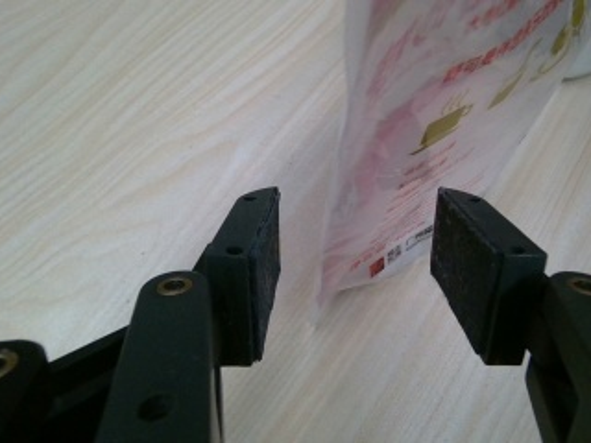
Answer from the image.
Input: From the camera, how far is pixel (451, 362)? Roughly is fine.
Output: 17 cm.
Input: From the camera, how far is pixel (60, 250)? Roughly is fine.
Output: 19 cm.
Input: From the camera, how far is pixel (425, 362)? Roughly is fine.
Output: 17 cm.
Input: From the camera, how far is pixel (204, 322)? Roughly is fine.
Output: 7 cm.
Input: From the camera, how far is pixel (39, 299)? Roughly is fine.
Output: 18 cm.
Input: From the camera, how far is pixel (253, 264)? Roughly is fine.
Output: 8 cm.
